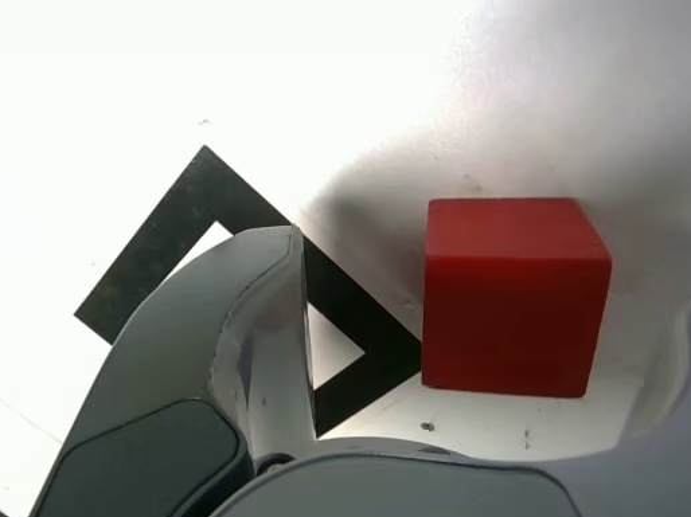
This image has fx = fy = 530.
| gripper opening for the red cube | 3.8 cm |
